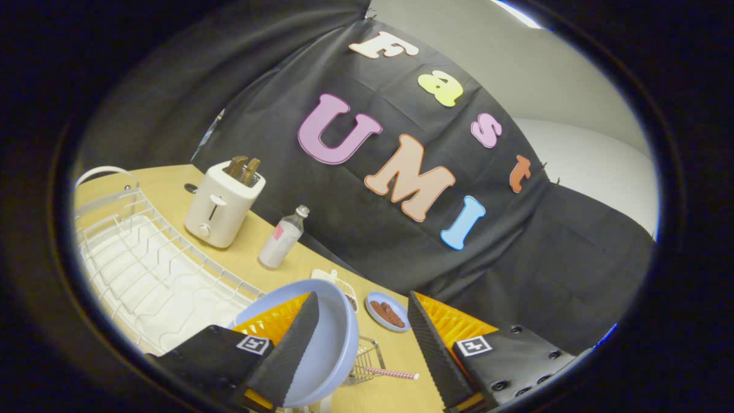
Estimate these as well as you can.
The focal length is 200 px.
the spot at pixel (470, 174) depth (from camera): 93 centimeters.
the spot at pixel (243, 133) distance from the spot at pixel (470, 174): 111 centimeters.
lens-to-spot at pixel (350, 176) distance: 82 centimeters.
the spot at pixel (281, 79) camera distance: 68 centimeters.
